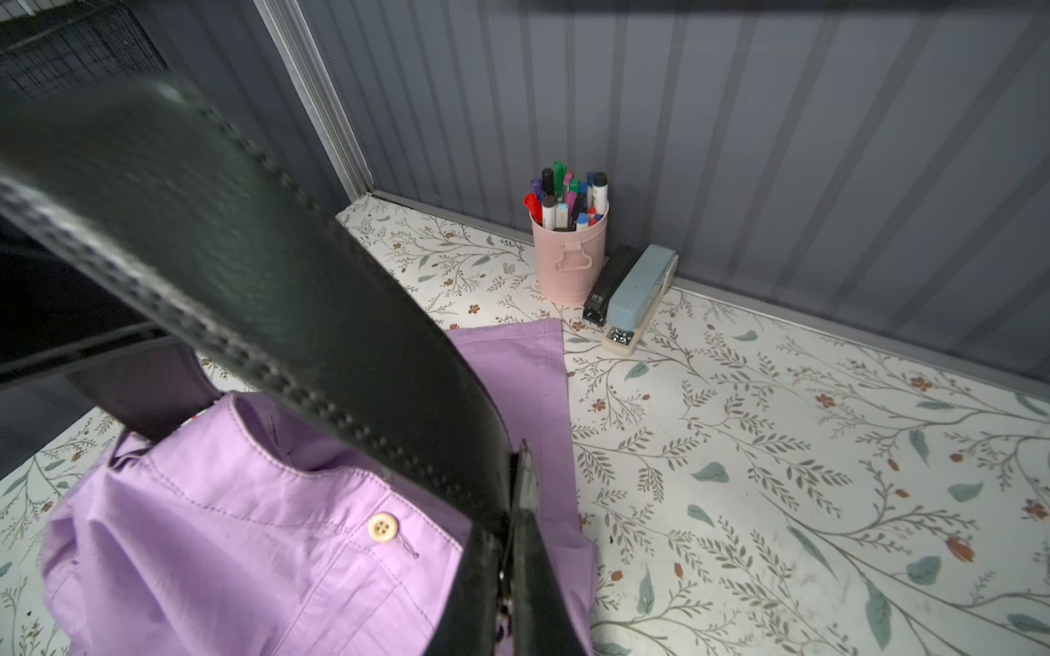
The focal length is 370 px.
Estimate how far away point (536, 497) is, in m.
0.10
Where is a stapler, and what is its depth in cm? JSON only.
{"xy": [636, 299], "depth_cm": 40.5}
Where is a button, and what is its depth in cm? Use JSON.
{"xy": [380, 525], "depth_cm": 19.9}
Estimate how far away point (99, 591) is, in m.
0.17
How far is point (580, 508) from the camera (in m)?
0.34
